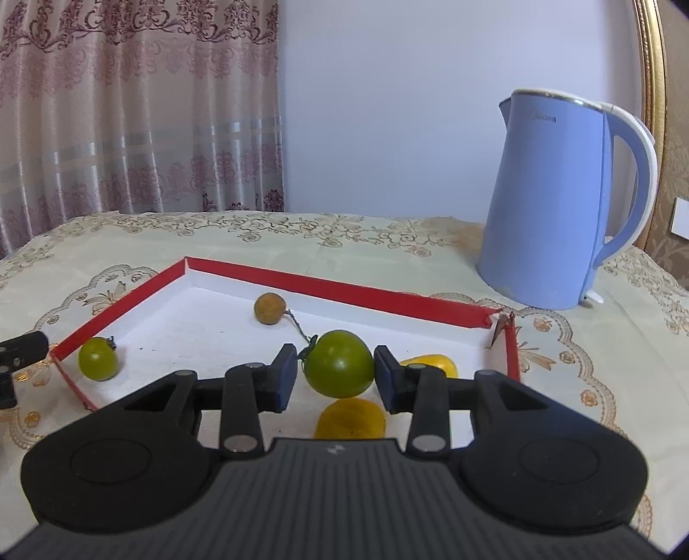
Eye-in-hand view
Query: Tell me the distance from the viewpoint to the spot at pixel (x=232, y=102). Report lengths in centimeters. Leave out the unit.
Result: 102.0
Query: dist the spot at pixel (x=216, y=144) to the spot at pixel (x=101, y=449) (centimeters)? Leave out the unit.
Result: 118.7
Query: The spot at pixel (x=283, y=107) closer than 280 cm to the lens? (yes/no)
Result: Yes.
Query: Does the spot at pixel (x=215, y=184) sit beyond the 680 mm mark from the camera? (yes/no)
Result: Yes.
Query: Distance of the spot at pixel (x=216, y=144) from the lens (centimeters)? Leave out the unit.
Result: 104.6
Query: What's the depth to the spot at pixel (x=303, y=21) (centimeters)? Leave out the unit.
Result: 92.9
